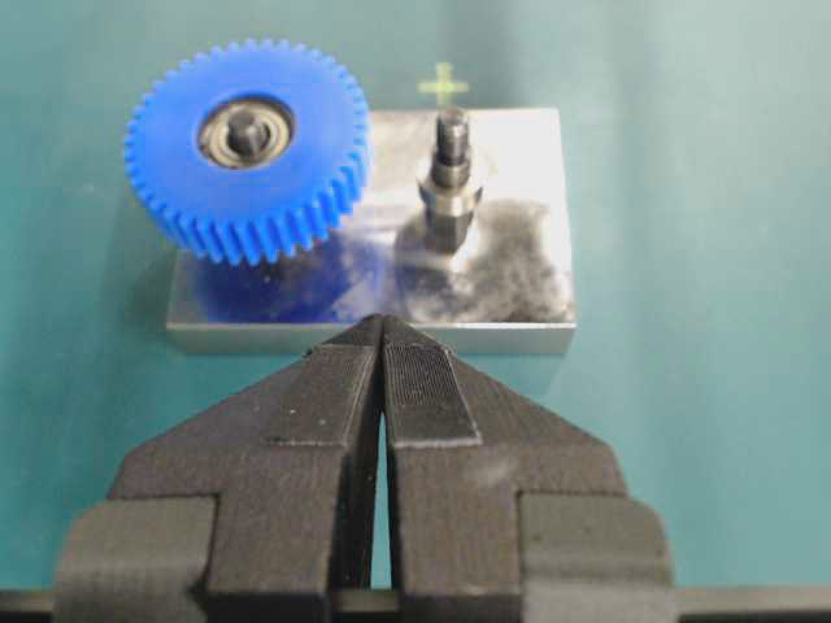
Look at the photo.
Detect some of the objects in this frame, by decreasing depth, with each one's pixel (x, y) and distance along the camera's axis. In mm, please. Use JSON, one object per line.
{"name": "silver metal block", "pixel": [508, 287], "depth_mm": 301}
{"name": "blue plastic gear", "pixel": [217, 213], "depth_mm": 255}

